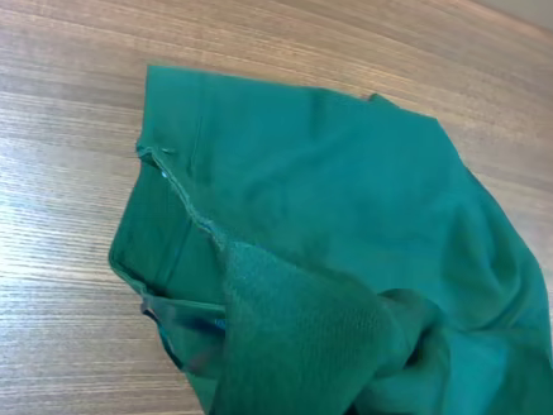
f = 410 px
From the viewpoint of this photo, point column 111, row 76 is 13.3 inches away.
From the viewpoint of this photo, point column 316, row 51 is 16.1 inches away.
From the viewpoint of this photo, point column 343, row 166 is 14.6 inches away.
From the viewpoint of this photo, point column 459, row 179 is 16.0 inches away.
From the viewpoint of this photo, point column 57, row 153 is 12.3 inches away.
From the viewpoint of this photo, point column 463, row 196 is 15.8 inches away.
